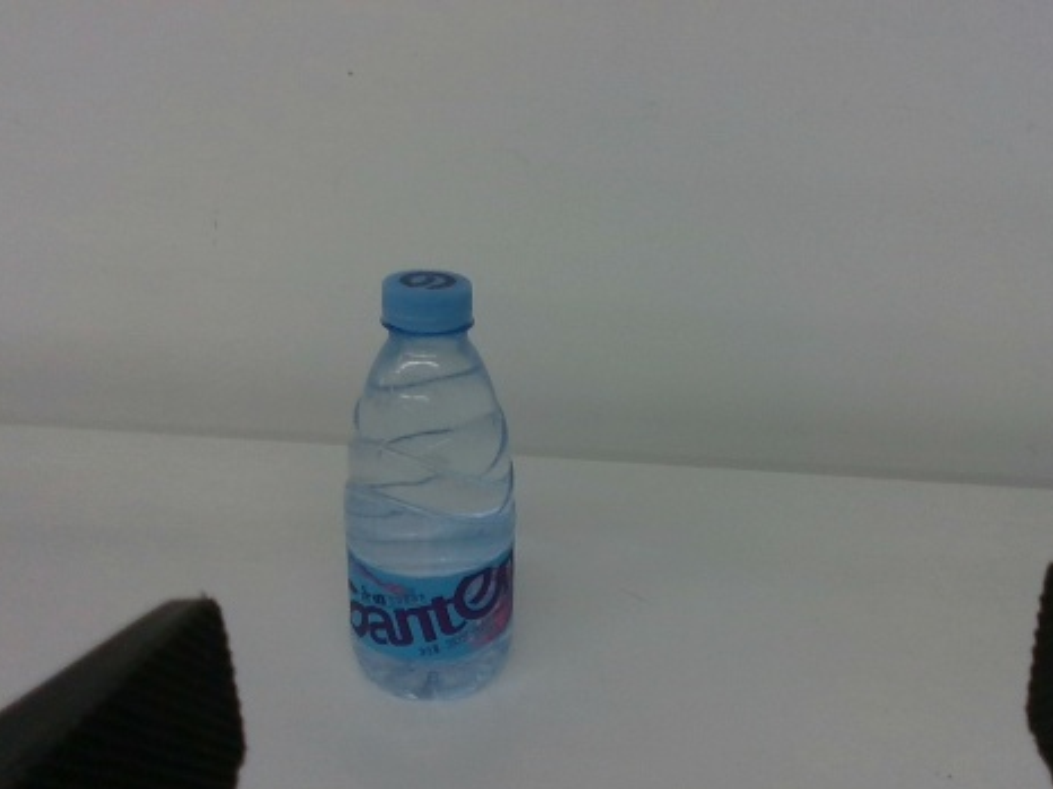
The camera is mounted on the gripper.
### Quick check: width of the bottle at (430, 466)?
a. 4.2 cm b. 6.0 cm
b.

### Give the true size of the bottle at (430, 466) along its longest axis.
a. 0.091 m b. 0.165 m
b.

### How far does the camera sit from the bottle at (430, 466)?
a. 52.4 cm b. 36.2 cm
b.

